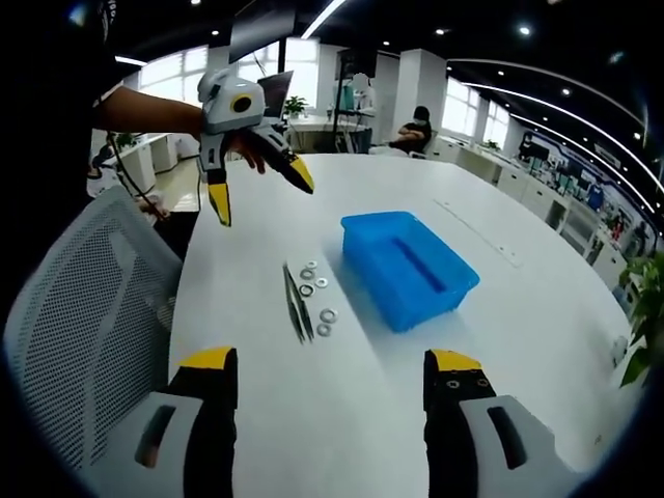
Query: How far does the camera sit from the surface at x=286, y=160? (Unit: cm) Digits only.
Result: 24.4
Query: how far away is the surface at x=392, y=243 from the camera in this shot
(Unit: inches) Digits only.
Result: 13.8
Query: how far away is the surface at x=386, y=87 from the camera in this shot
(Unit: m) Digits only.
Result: 3.615
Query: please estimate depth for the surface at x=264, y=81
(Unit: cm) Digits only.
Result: 75.5
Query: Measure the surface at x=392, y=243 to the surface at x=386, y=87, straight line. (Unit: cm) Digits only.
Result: 491.2
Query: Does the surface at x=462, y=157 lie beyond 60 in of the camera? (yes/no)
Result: yes
